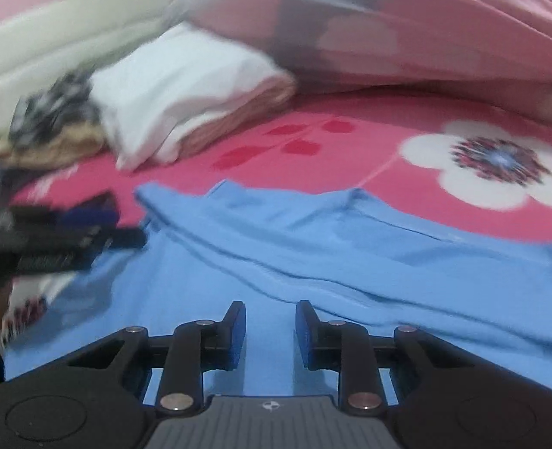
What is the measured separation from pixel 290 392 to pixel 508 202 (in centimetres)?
27.6

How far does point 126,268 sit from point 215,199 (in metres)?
0.100

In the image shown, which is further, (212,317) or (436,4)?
(436,4)

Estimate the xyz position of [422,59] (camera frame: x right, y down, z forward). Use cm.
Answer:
(20.3, -23.0, 37.3)

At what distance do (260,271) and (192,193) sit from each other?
14.1 centimetres

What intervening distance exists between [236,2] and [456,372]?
1.827 ft

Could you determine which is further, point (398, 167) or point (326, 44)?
point (326, 44)

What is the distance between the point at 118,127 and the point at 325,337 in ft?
1.275

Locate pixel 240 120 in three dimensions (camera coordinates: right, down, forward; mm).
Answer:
(-52, -154, 458)

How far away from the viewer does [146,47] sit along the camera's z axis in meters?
0.487

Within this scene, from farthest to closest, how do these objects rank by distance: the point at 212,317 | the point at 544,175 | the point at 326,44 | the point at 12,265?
1. the point at 326,44
2. the point at 544,175
3. the point at 212,317
4. the point at 12,265

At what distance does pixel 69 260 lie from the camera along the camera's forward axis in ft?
0.540

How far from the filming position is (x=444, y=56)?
1.157 feet

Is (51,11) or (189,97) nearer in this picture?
(189,97)

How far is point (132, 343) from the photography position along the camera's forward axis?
7.7 cm

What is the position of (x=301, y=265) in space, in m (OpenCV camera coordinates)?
(0.017, 0.028, 0.217)

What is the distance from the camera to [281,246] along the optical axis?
0.235 metres

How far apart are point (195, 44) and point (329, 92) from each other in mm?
247

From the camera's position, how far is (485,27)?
27.9cm

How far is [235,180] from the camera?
1.095ft

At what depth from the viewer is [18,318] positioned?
0.688 ft

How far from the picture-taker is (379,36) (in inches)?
14.44

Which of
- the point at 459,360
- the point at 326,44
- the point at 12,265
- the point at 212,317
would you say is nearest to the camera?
the point at 459,360
